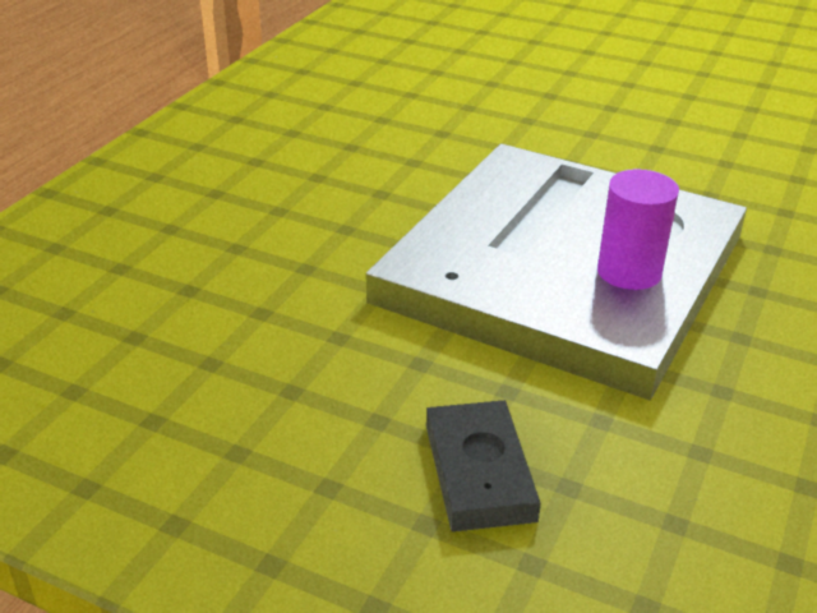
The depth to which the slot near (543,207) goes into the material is 0.010 metres.
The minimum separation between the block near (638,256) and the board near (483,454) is 0.055 metres.
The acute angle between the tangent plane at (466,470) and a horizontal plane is 0 deg.
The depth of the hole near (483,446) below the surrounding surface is 0.004 metres.
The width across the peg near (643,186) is 0.041 metres.
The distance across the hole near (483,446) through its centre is 0.022 metres.
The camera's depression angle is 37 deg.
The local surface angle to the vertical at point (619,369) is 0 deg.
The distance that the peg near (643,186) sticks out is 0.061 metres.
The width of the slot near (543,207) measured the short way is 0.026 metres.
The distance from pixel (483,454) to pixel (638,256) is 0.167 metres.
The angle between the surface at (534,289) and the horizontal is 0 deg.
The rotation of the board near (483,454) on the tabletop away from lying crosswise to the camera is 81 deg.
